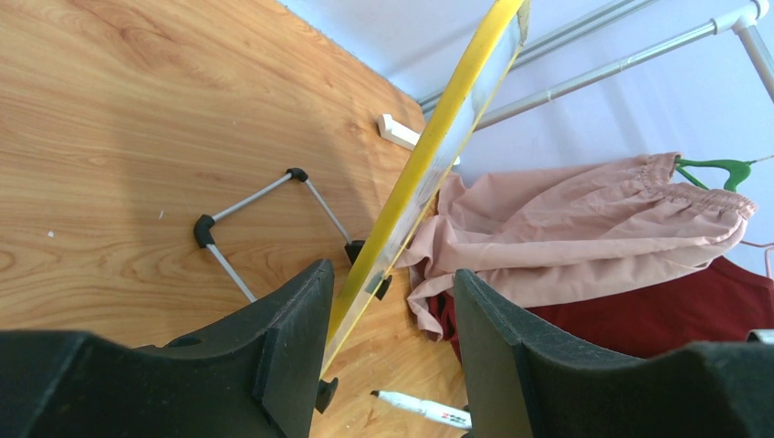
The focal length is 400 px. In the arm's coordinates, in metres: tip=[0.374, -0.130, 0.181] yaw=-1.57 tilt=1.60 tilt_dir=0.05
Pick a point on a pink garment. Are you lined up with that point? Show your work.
Pink garment: pixel (595, 248)
Where the gripper would land if lowered straight down: (144, 368)
Offset right in the picture ≈ 0.334 m
Offset up in the picture ≈ 0.217 m
Picture right, in the arm's axes = (cos(yaw), sin(yaw)) = (cos(-1.57), sin(-1.57)) = (0.001, -1.000)
Picture up, in the arm's axes = (-sin(yaw), cos(yaw)) = (1.000, 0.001)
Move = offset right * picture right + offset up * picture up = 0.334 * (0.001, -1.000) + 0.217 * (1.000, 0.001) = (0.217, -0.334) m
Goal = tip + move = (0.374, -0.130) + (0.217, -0.334) = (0.591, -0.464) m
Distance to move = sqrt(0.217^2 + (-0.334)^2) = 0.398 m
Lined up (within 0.02 m)? 0.398 >= 0.02, so no
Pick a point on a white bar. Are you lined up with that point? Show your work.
White bar: pixel (211, 246)
Where the gripper would land if lowered straight down: (144, 368)
Offset right in the picture ≈ 0.006 m
Offset up in the picture ≈ 0.091 m
Picture right, in the arm's axes = (cos(yaw), sin(yaw)) = (cos(-1.57), sin(-1.57)) = (0.001, -1.000)
Picture up, in the arm's axes = (-sin(yaw), cos(yaw)) = (1.000, 0.001)
Move = offset right * picture right + offset up * picture up = 0.006 * (0.001, -1.000) + 0.091 * (1.000, 0.001) = (0.091, -0.006) m
Goal = tip + move = (0.374, -0.130) + (0.091, -0.006) = (0.465, -0.136) m
Distance to move = sqrt(0.091^2 + (-0.006)^2) = 0.091 m
Lined up (within 0.02 m)? 0.091 >= 0.02, so no
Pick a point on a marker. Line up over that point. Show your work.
Marker: pixel (436, 412)
Where the gripper would land if lowered straight down: (144, 368)
Offset right in the picture ≈ 0.114 m
Offset up in the picture ≈ -0.012 m
Picture right, in the arm's axes = (cos(yaw), sin(yaw)) = (cos(-1.57), sin(-1.57)) = (0.001, -1.000)
Picture up, in the arm's axes = (-sin(yaw), cos(yaw)) = (1.000, 0.001)
Move = offset right * picture right + offset up * picture up = 0.114 * (0.001, -1.000) + (-0.012) * (1.000, 0.001) = (-0.012, -0.114) m
Goal = tip + move = (0.374, -0.130) + (-0.012, -0.114) = (0.362, -0.244) m
Distance to move = sqrt((-0.012)^2 + (-0.114)^2) = 0.115 m
Lined up before moving (within 0.02 m)? 0.115 >= 0.02, so no
